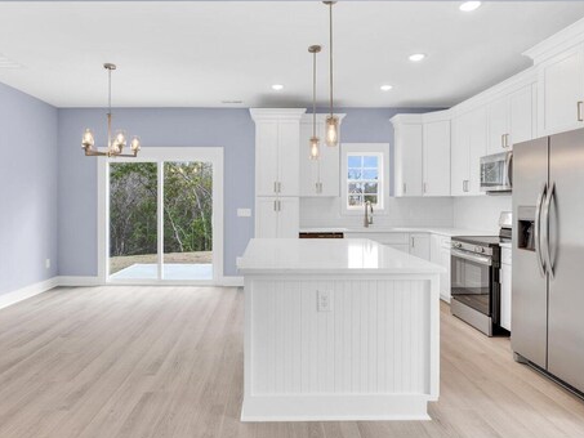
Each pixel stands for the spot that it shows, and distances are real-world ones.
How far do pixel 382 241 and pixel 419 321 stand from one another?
133 inches

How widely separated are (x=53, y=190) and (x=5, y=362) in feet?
11.4

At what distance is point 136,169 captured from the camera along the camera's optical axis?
6.55 metres

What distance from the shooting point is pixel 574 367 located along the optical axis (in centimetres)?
300

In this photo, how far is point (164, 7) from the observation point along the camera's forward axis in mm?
3164

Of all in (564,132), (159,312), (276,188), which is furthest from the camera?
(276,188)

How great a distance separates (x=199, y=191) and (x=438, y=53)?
3.77m

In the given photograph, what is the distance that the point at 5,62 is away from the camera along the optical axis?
14.2 feet

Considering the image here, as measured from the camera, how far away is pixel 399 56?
436 centimetres

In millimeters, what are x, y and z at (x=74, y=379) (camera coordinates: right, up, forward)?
(-1551, -1139, 3150)

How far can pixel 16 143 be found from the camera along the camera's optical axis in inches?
212

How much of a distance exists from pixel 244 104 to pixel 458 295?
3725mm

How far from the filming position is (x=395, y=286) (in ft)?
8.78

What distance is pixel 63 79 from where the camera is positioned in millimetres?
4963

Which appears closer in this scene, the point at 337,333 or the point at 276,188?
the point at 337,333

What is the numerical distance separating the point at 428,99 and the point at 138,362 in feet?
16.1

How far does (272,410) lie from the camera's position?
264 cm

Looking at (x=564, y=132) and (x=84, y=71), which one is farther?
(x=84, y=71)

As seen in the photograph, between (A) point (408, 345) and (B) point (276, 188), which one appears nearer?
(A) point (408, 345)

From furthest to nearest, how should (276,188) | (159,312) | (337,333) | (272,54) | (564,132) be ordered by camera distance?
1. (276,188)
2. (159,312)
3. (272,54)
4. (564,132)
5. (337,333)

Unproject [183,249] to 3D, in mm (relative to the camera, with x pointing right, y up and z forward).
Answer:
(-1611, -446, 6599)

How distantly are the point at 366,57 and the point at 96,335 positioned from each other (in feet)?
12.2

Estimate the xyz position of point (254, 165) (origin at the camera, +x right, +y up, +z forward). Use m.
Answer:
(-0.55, 0.78, 6.49)
